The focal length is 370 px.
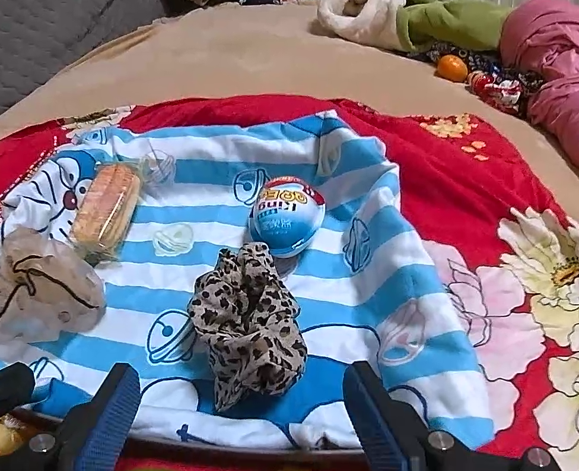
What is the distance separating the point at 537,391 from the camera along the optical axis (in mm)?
173

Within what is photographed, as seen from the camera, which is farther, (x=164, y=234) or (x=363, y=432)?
(x=164, y=234)

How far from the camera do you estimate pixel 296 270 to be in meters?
0.250

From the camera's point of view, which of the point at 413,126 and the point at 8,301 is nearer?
the point at 8,301

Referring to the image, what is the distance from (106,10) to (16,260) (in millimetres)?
1175

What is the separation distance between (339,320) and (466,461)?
0.514 feet

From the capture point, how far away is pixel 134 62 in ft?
2.237

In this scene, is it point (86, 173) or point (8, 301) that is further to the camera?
point (86, 173)

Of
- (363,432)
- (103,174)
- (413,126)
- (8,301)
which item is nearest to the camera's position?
(363,432)

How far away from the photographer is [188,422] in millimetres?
147

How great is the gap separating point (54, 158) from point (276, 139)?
20.9 cm

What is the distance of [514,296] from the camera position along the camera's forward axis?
23.3 centimetres

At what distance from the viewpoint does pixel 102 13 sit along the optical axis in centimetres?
92.8

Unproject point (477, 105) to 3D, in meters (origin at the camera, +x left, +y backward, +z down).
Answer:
(-0.319, -0.529, -0.223)

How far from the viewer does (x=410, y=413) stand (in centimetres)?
8.8

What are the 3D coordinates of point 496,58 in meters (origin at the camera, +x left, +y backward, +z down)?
(-0.418, -0.576, -0.356)

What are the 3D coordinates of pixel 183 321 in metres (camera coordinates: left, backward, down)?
(0.066, -0.216, 0.053)

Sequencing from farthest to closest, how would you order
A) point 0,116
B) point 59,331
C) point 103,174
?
point 0,116, point 103,174, point 59,331

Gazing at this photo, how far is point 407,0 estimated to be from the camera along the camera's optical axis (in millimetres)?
776

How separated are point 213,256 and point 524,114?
572 mm

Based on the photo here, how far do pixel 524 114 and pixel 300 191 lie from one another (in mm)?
513

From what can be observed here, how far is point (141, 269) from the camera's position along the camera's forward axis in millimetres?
249

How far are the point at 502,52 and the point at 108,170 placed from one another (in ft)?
2.343
